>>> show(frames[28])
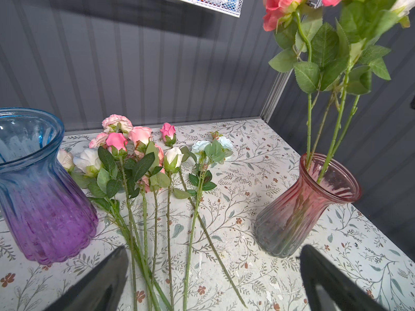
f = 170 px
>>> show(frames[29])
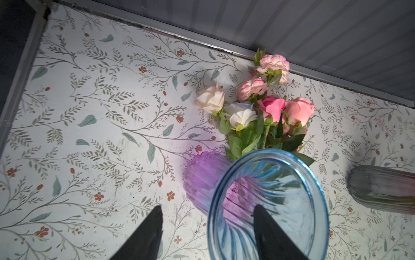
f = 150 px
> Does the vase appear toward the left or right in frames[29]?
Right.
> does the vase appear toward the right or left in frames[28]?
Right.
